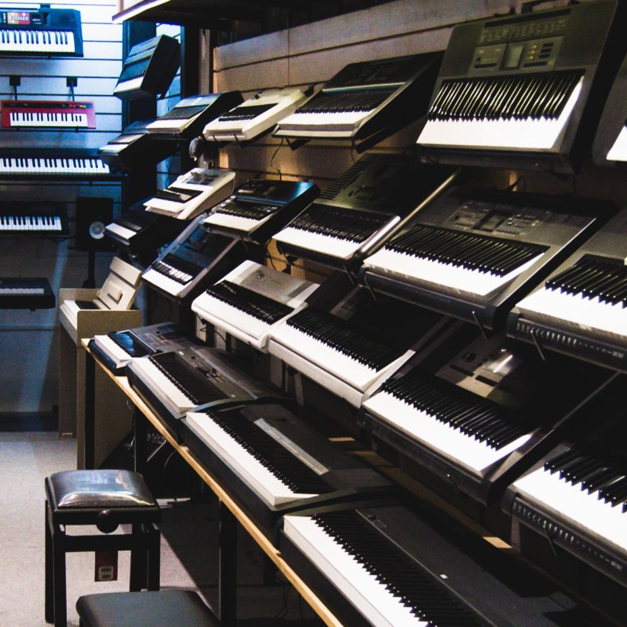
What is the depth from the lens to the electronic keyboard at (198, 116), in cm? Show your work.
Edge pixels: (147, 132), (241, 94)
Physical size parallel to the image plane ~ 41.6 cm
Size in the image = sqrt((241 - 147)**2 + (132 - 94)**2) = 101 px
Focal length ~ 1370 px
Depth = focal length * physical size / size in the image = 1370 * 41.6 / 101 = 564.3 cm
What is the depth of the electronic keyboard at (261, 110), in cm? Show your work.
Edge pixels: (210, 140), (308, 85)
Physical size parallel to the image plane ~ 38.4 cm
Size in the image = sqrt((308 - 210)**2 + (140 - 85)**2) = 112 px
Depth = focal length * physical size / size in the image = 1370 * 38.4 / 112 = 469.7 cm
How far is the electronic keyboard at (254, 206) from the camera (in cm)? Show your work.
Edge pixels: (203, 222), (318, 189)
Physical size parallel to the image plane ~ 40.2 cm
Size in the image = sqrt((318 - 203)**2 + (222 - 189)**2) = 120 px
Depth = focal length * physical size / size in the image = 1370 * 40.2 / 120 = 459.0 cm
